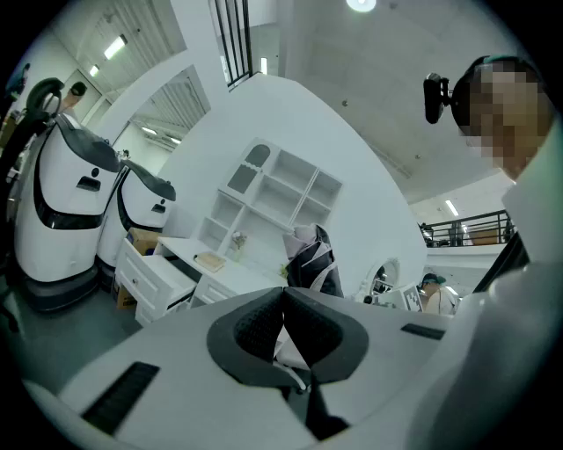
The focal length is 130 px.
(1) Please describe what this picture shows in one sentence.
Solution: A wide-angle view past a dark two-jawed gripper shows a bright indoor space with white furniture, large white and black machines on the left, and a person wearing a head-mounted device on the right.
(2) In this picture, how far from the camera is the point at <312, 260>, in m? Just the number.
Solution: 0.18
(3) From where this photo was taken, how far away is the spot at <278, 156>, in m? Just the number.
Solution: 1.29
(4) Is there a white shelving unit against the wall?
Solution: Yes, a white shelving unit stands against the wall.
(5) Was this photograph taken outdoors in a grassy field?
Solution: No, it was taken indoors.
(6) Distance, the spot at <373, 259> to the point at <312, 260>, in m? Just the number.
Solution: 1.73
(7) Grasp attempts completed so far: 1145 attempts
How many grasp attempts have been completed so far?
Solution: A total of 1145 grasp attempts have been completed so far.
